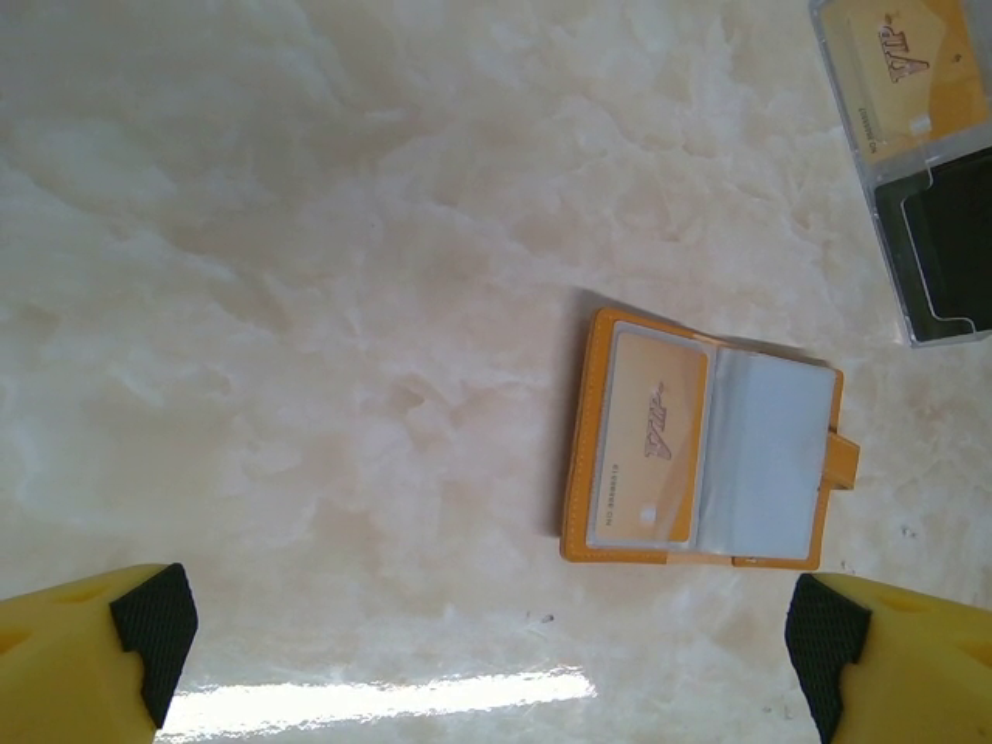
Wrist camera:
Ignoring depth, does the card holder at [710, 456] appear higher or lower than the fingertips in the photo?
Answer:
higher
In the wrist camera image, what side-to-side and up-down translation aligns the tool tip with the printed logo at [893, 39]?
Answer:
right by 8.0 inches and up by 3.6 inches
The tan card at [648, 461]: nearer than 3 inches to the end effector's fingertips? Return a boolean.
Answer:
false
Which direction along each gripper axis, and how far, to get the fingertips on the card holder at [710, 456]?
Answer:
right by 3.9 inches, down by 3.2 inches and forward by 6.4 inches
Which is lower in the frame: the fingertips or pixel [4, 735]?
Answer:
pixel [4, 735]
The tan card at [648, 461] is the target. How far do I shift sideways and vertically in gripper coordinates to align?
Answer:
right by 2.7 inches and down by 2.9 inches
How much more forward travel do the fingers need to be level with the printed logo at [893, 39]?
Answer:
11.0 inches
